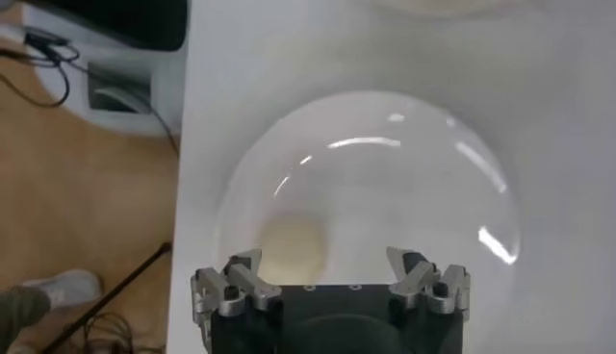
Q: camera to the point at column 291, row 279 distance pls
Answer in centimeters.
A: 34.3 centimetres.
Q: camera to the point at column 147, row 289 distance pls
Answer in centimeters.
A: 115.0 centimetres.
Q: camera to the point at column 146, row 106 distance pls
Answer in centimeters.
A: 86.6 centimetres.
Q: camera to the point at column 113, row 221 distance pls
Answer in centimeters.
A: 111.8 centimetres.
Q: camera to the point at column 298, row 85 distance pls
Answer in centimeters.
A: 33.8 centimetres.
Q: camera to the point at column 94, row 287 distance pls
Answer in centimeters.
A: 112.6 centimetres.
